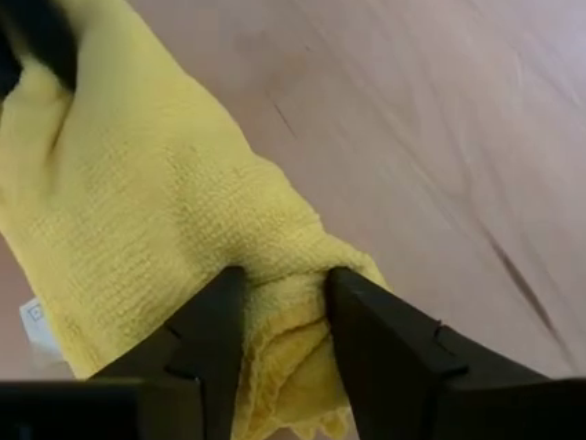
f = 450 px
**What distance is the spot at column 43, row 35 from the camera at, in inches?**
Roughly 4.3 inches.

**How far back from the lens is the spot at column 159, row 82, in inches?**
Roughly 4.5 inches.

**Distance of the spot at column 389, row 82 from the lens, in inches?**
Roughly 5.7 inches.

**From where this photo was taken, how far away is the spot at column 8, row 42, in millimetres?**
Roughly 111 millimetres.

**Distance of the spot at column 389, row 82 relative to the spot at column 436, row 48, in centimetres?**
Roughly 1.8 centimetres.

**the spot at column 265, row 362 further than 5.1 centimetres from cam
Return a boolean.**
True

